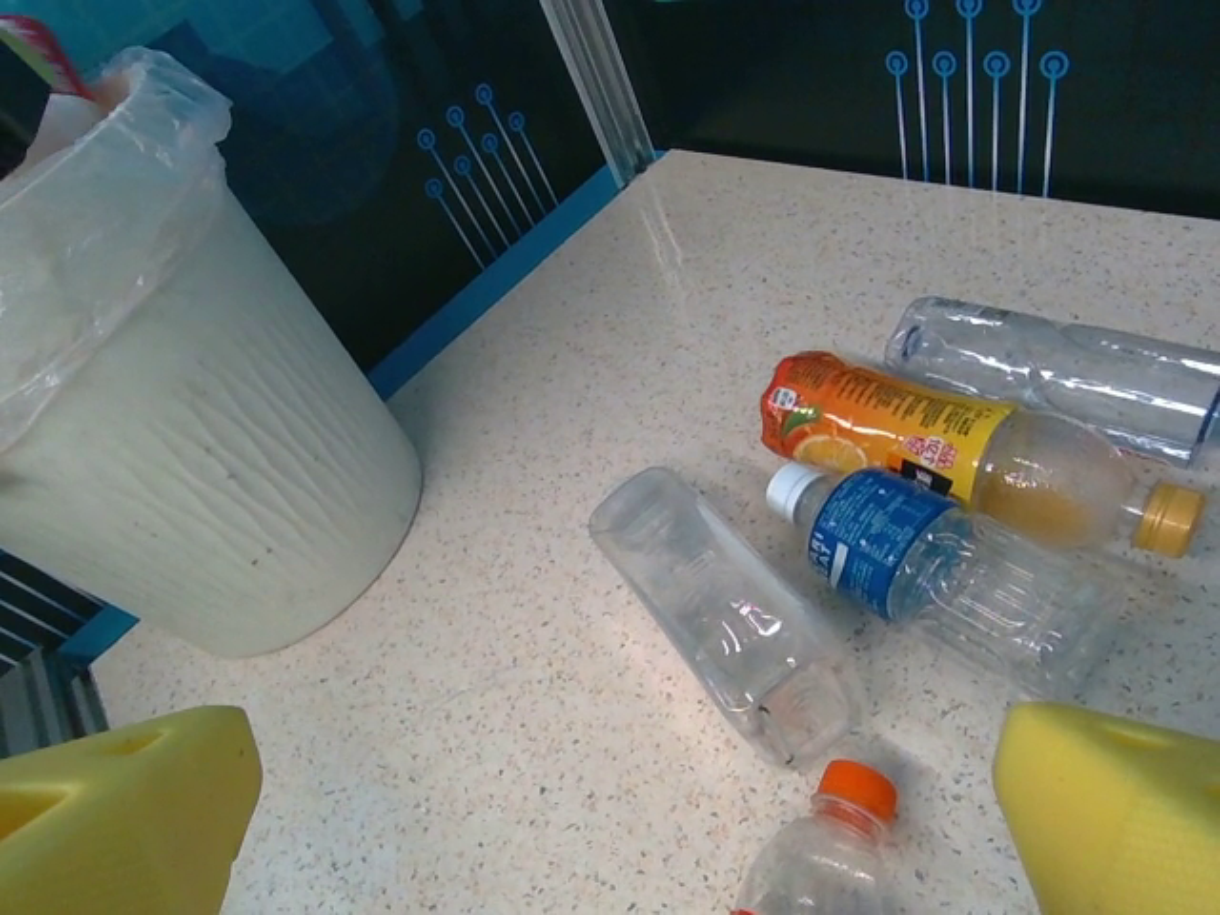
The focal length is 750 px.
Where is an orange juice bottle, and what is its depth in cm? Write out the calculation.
Position in the image: (1036, 471)
Edges: (965, 503), (999, 402)
Apparent size = √((999 − 965)² + (503 − 402)²) = 107 px
True size ≈ 5.1 cm
Depth = focal length × true size ÷ apparent size = 750 × 5.1 ÷ 107 = 35.7 cm
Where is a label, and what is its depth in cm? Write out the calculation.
Position in the image: (841, 418)
Edges: (765, 394), (980, 453)
Apparent size = √((980 − 765)² + (453 − 394)²) = 223 px
True size ≈ 11.5 cm
Depth = focal length × true size ÷ apparent size = 750 × 11.5 ÷ 223 = 38.7 cm
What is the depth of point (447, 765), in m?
0.405
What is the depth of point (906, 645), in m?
0.356
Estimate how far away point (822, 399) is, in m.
0.394
